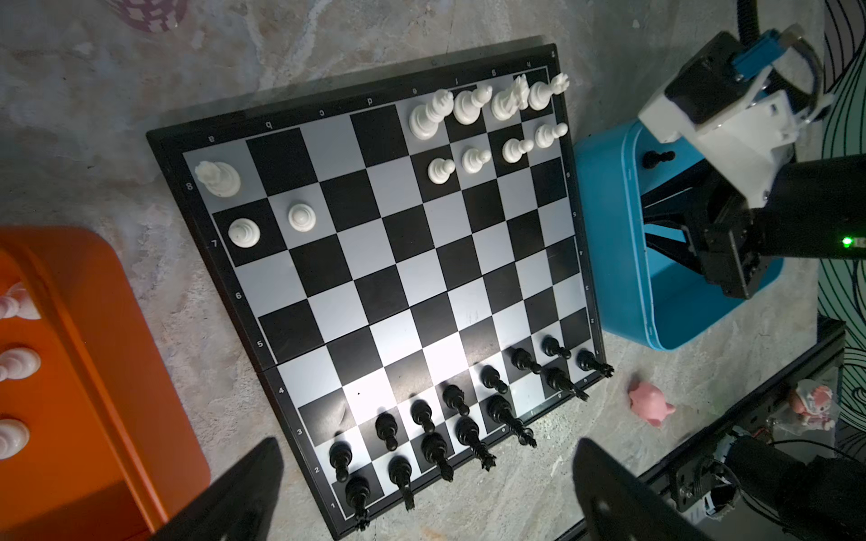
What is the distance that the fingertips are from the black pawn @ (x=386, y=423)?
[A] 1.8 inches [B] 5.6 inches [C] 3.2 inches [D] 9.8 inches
[B]
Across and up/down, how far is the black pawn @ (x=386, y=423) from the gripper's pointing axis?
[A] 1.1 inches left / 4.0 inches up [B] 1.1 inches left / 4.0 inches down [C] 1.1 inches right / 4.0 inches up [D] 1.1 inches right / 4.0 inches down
[B]
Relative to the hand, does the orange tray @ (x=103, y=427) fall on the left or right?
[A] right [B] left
[B]
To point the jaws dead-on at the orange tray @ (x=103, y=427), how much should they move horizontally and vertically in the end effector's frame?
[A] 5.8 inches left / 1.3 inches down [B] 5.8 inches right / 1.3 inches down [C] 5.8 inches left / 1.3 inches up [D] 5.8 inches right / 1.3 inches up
[A]
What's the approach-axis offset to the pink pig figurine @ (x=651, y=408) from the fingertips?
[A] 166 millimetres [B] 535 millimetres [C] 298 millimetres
[A]
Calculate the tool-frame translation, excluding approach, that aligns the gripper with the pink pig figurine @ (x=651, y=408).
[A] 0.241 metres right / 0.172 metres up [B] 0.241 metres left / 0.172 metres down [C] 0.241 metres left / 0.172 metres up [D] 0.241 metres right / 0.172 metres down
[D]
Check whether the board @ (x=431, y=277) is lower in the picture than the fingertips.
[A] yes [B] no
[B]
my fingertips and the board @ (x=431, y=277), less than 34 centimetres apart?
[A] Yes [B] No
[A]
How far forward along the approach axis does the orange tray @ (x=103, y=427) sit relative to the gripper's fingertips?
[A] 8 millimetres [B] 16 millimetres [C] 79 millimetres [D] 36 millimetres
[D]
